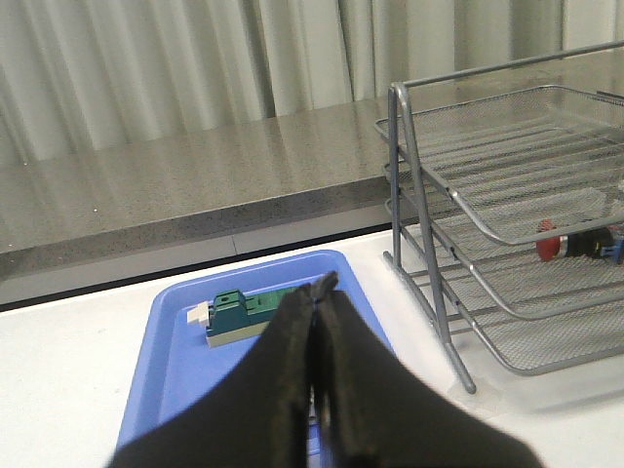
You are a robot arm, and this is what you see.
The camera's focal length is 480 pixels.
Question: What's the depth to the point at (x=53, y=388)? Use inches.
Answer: 21.9

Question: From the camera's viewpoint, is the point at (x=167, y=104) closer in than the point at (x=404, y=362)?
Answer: No.

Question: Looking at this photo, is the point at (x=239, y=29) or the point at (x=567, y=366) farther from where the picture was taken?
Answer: point at (x=239, y=29)

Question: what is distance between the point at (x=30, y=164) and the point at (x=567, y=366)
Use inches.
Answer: 51.5

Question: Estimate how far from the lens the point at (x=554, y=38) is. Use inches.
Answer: 51.2

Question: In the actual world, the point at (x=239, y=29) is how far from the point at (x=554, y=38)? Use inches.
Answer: 33.1

